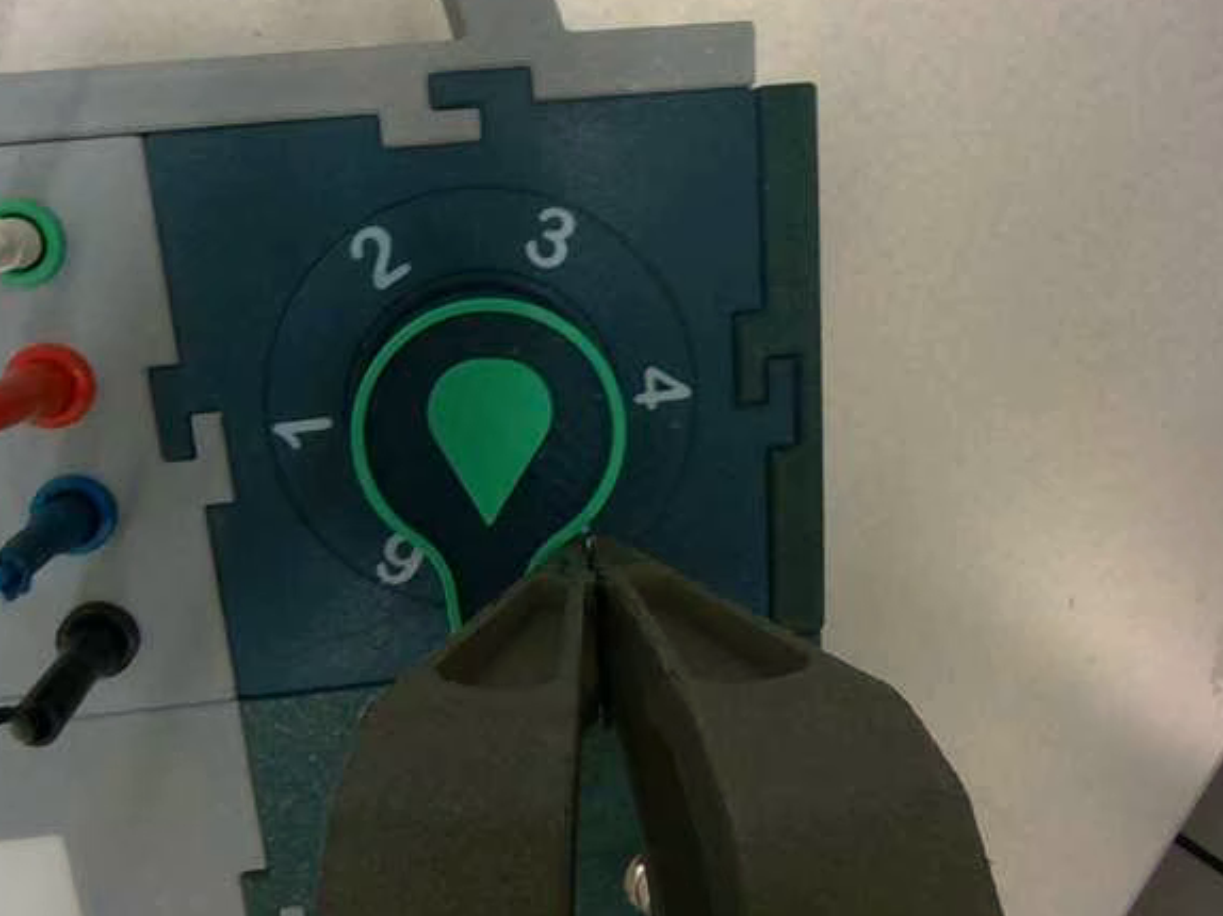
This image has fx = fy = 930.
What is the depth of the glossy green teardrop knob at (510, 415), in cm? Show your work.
Physical size ≈ 4.3 cm
Edges: (379, 513), (600, 349)
Size in pixels = sqrt((600 - 379)^2 + (513 - 349)^2) = 275 px
Distance from the camera = focal length * physical size / size in pixels = 930 * 4.3 / 275 = 14.5 cm
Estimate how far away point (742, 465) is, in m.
0.167
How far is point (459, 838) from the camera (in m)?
0.070
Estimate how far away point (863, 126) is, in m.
0.247
